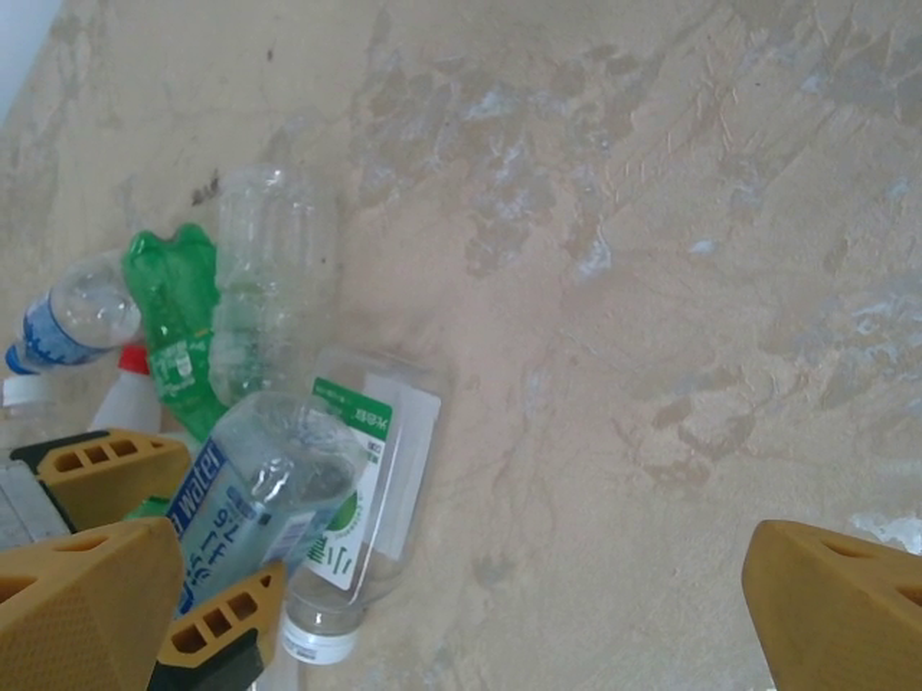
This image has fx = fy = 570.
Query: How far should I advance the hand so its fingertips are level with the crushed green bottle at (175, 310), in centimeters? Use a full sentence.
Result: Ignoring sideways offset, the crushed green bottle at (175, 310) is ahead of the fingertips along the gripper's pointing direction by 24.1 centimeters.
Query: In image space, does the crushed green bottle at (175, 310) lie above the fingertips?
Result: Yes.
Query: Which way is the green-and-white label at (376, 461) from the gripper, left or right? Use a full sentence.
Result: Measured against the claw, the green-and-white label at (376, 461) lies left.
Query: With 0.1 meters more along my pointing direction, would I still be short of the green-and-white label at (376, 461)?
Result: yes
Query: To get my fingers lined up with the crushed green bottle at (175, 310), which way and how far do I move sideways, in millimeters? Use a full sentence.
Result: With respect to the gripper tips, the lateral displacement of the crushed green bottle at (175, 310) is 173 millimeters left.
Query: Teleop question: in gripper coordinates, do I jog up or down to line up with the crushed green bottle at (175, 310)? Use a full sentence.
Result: For pointing at the crushed green bottle at (175, 310), the required vertical shift in the tool frame is down.
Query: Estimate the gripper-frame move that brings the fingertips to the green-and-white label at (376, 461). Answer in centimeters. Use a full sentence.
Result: Measured from the fingertips in the end effector's frame, the green-and-white label at (376, 461) lies 4.1 centimeters left, 9.8 centimeters down and 14.5 centimeters forward.
